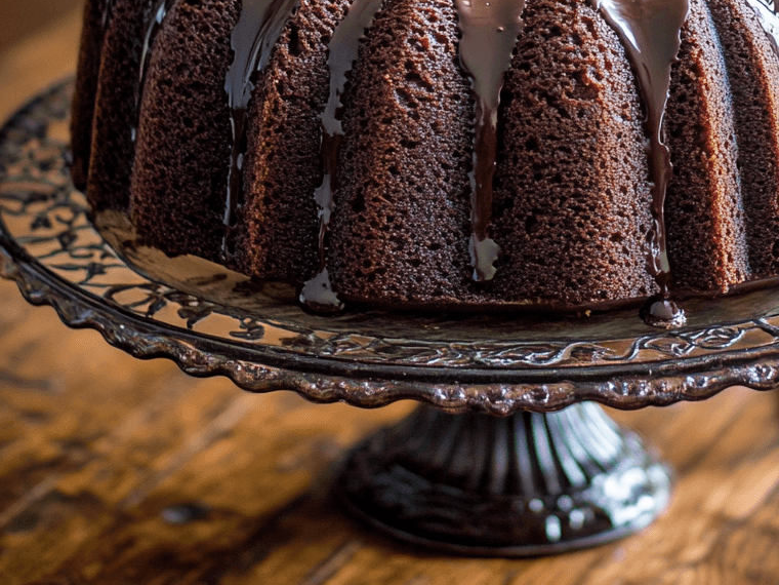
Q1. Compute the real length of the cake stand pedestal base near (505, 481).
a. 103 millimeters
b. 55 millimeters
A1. a. 103 millimeters

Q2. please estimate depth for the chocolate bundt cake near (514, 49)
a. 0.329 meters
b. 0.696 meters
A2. b. 0.696 meters

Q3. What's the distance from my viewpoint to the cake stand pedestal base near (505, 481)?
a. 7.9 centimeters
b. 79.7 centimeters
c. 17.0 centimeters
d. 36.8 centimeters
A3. b. 79.7 centimeters

